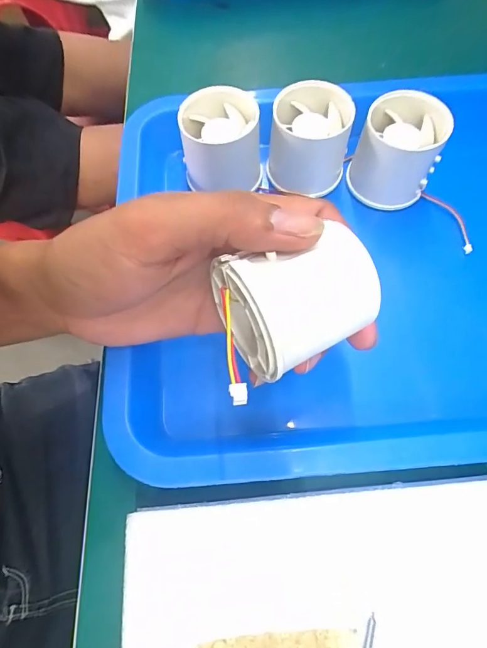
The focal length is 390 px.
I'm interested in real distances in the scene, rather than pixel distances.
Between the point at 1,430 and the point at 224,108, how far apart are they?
35.4 centimetres

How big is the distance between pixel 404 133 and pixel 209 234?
187 mm

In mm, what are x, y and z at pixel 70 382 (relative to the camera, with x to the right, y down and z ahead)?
(-183, 62, 418)

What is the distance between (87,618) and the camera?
7.66 inches

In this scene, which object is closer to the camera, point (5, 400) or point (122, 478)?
point (122, 478)

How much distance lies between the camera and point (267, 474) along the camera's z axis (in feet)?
0.608

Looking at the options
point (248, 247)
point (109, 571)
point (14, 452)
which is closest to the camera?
point (248, 247)

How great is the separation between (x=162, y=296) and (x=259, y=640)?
157 mm

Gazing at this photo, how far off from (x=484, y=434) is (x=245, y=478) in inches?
4.57

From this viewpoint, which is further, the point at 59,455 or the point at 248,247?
the point at 59,455

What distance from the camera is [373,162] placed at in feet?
0.863

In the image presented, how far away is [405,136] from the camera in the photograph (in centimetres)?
25.7

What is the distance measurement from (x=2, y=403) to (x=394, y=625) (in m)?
0.391

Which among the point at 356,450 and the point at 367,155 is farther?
the point at 367,155

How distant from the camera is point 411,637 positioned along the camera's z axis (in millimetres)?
161

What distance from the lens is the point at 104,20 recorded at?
1.021m

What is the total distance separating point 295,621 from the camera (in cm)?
16.3

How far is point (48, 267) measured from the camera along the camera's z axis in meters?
0.159

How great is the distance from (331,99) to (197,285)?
0.554ft

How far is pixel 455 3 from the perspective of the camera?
15.31 inches

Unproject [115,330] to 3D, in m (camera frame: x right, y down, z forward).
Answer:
(-0.063, 0.003, 0.193)

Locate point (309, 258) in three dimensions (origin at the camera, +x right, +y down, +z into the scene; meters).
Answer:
(0.025, -0.025, 0.150)

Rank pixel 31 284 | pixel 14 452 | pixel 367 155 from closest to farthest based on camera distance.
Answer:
pixel 31 284, pixel 367 155, pixel 14 452
